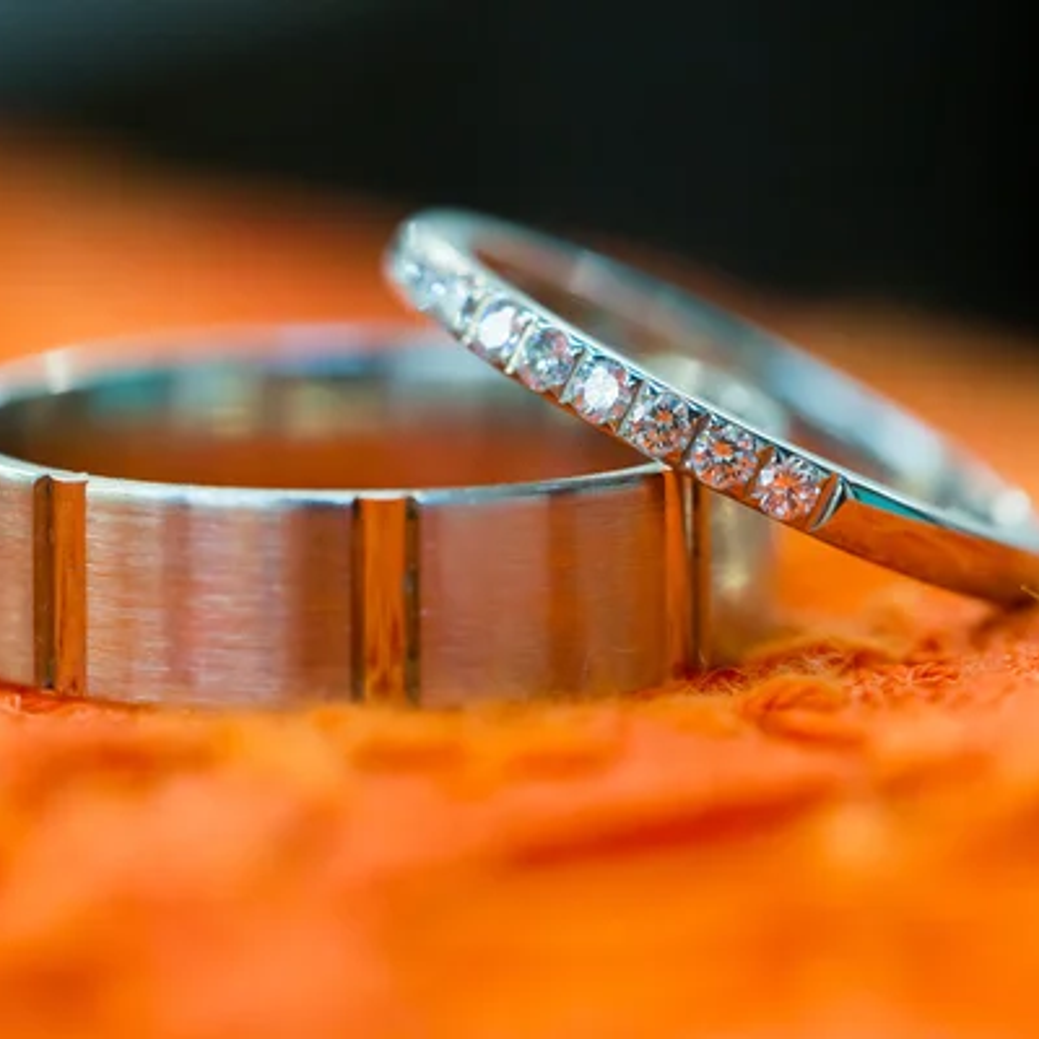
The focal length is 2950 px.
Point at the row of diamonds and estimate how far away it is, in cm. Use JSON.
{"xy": [619, 396], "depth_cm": 7.4}
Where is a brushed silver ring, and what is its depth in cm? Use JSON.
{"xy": [312, 528], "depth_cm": 7.2}
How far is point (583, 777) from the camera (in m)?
0.065
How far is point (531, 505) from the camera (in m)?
0.073
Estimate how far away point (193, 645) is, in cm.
7.3
